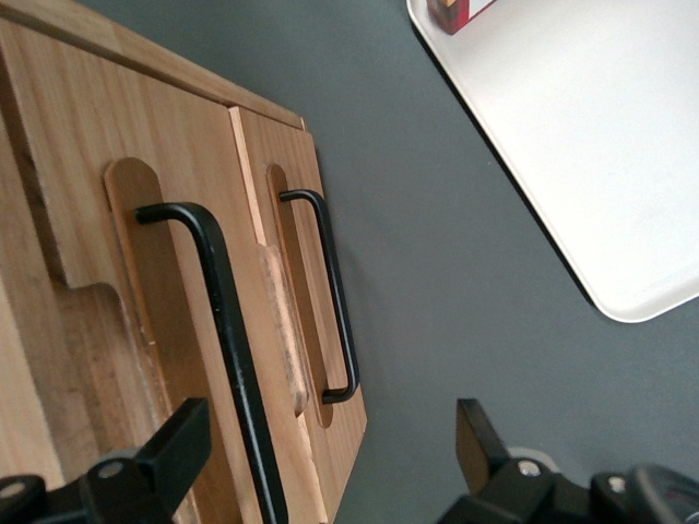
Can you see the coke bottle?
no
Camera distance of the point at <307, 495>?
The depth is 11.6 inches.
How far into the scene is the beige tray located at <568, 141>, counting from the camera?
I'd estimate 14.9 inches.
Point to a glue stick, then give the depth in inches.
I can't answer that: there isn't a glue stick in the photo.
